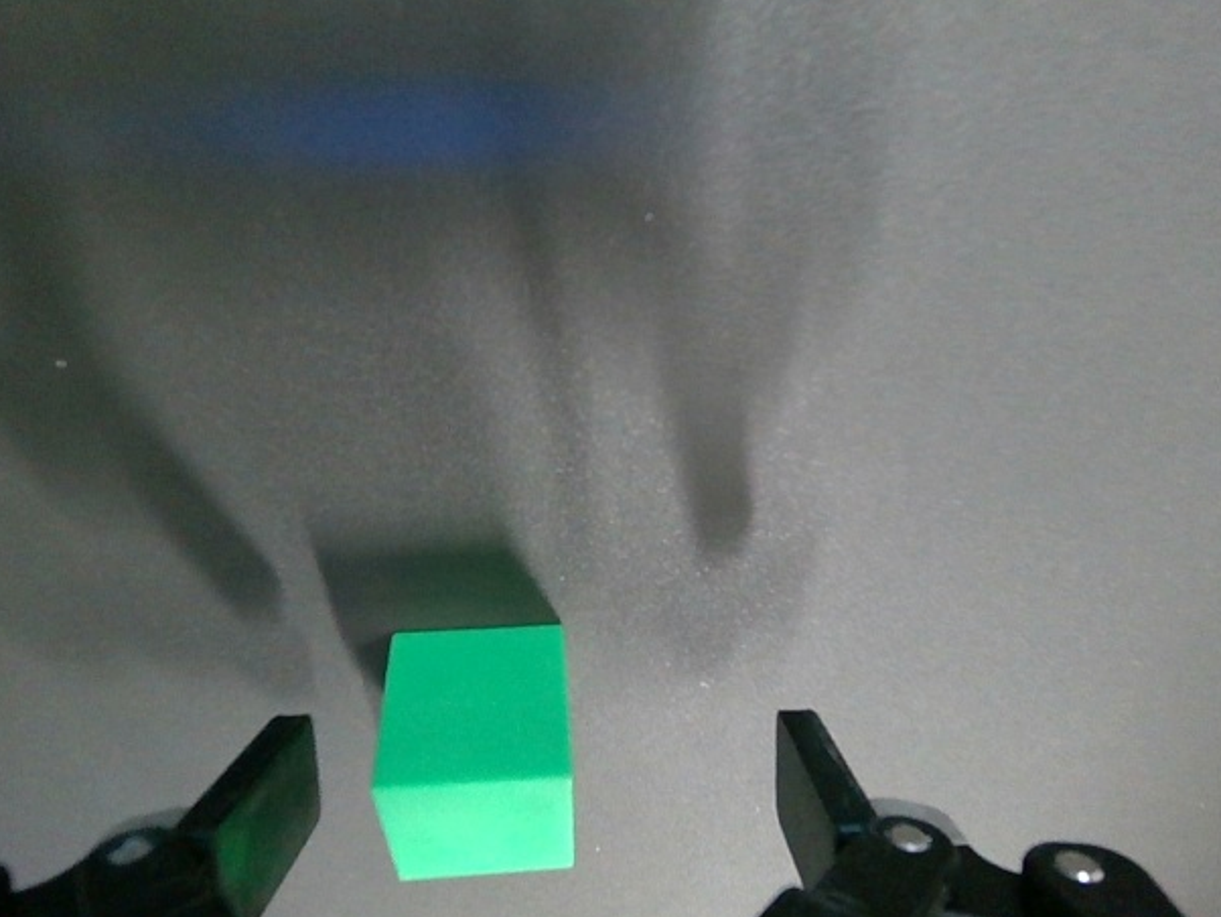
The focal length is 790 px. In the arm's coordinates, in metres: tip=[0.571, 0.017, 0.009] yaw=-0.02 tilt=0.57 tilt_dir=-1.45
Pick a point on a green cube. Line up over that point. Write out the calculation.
Green cube: at (473, 782)
Going straight down, the gripper lands at: (549, 764)
Error right in the image ≈ -0.012 m
Error up in the image ≈ 0.025 m (as if seen from straight overhead; perspective puts the point's pixel below the landing spot)
Image right, in the arm's axes = (cos(yaw), sin(yaw)) = (cos(-0.02), sin(-0.02)) = (1.000, -0.020)
Image up, in the arm's axes = (-sin(yaw), cos(yaw)) = (0.020, 1.000)
Move = error right * image right + error up * image up = -0.012 * (1.000, -0.020) + 0.025 * (0.020, 1.000) = (-0.011, 0.025) m
Target = tip + move = (0.571, 0.017) + (-0.011, 0.025) = (0.560, 0.042) m
Distance to move = sqrt((-0.011)^2 + 0.025^2) = 0.027 m
Lined up already (within 0.02 m)? 0.027 >= 0.02, so no
